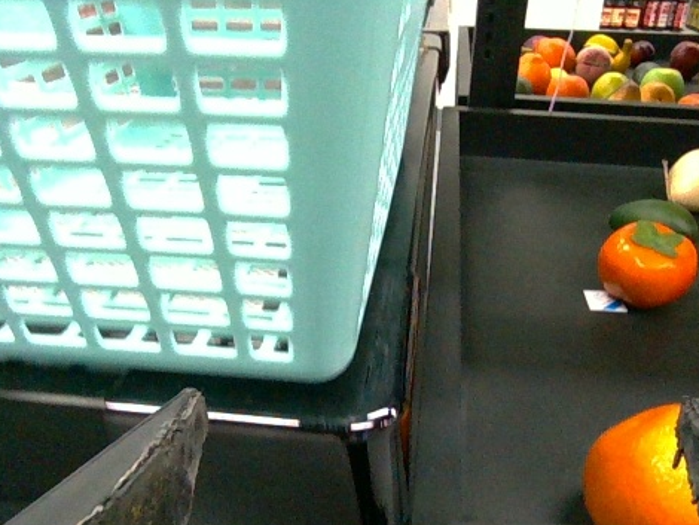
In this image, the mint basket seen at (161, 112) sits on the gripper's left.
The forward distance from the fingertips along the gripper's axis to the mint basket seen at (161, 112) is 7 cm.
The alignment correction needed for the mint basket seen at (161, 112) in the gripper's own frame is 7 cm left and 3 cm up.
